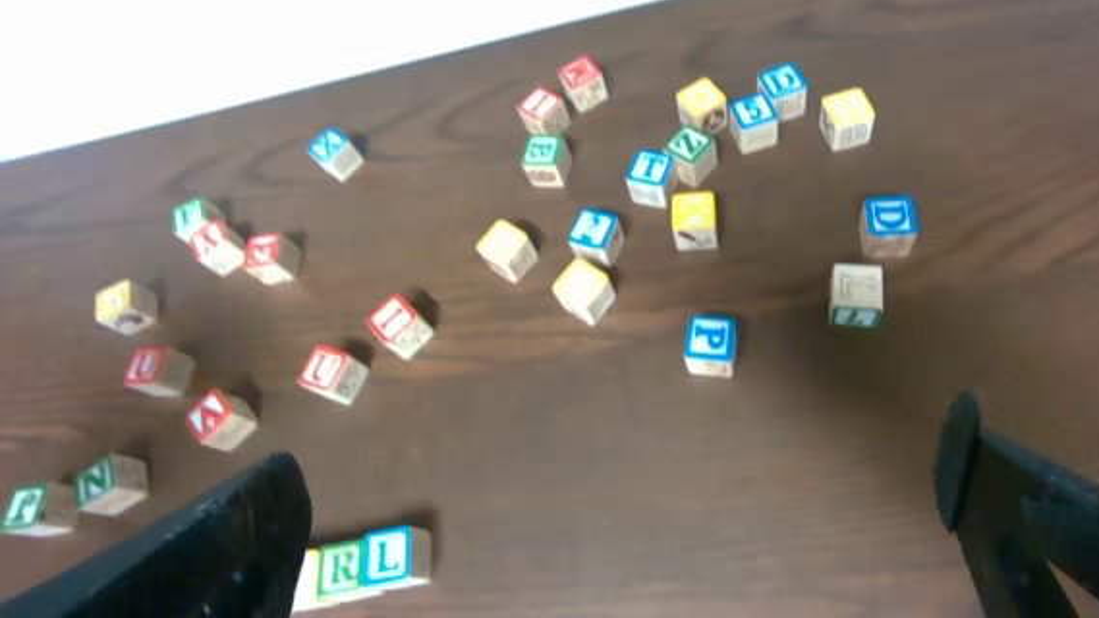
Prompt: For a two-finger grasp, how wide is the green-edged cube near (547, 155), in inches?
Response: I'd put it at 1.6 inches.

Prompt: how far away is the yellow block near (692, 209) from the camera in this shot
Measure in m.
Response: Roughly 0.447 meters.

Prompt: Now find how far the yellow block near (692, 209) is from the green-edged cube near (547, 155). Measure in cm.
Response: Best guess: 13.0 centimeters.

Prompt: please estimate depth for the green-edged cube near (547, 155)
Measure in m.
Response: About 0.501 meters.

